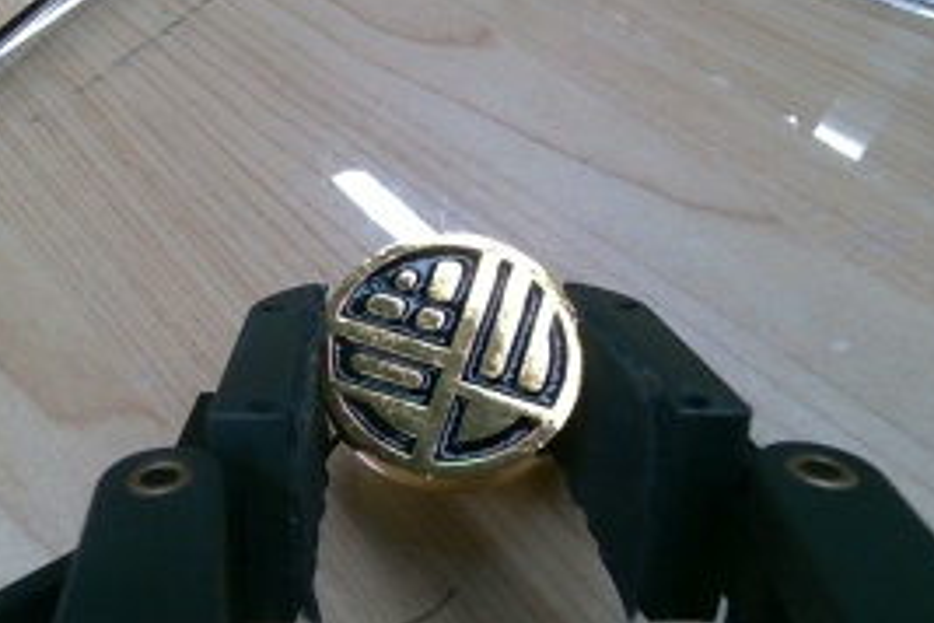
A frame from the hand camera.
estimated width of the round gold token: 26 millimetres
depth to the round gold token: 76 millimetres
